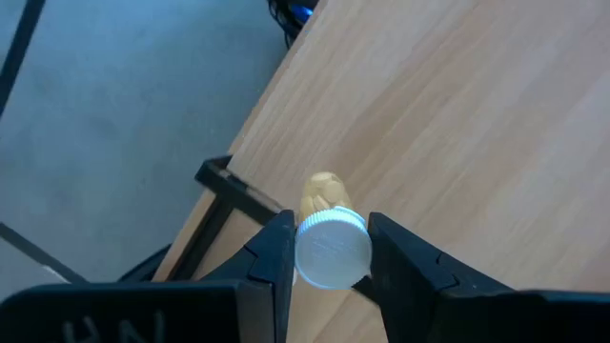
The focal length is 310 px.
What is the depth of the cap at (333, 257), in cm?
10.0
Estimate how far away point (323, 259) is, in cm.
9.7
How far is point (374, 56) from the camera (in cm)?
16.4
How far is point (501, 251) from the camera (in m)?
0.171
